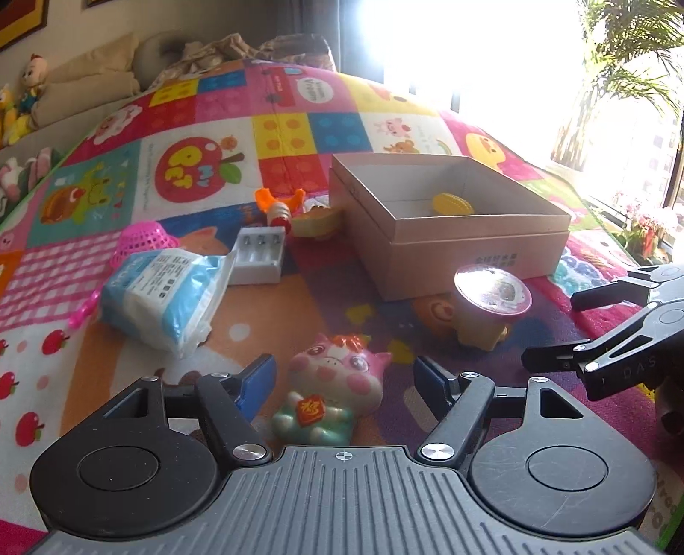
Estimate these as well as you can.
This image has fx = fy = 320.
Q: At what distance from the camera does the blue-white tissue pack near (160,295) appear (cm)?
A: 18.0 centimetres
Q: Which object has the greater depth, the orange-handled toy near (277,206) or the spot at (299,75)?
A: the spot at (299,75)
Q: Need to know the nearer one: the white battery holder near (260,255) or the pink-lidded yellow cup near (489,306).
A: the pink-lidded yellow cup
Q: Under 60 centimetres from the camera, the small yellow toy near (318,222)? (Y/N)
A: Y
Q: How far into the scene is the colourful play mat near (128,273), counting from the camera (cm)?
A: 19.5 centimetres
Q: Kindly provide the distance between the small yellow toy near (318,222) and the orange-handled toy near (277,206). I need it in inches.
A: 2.4 inches
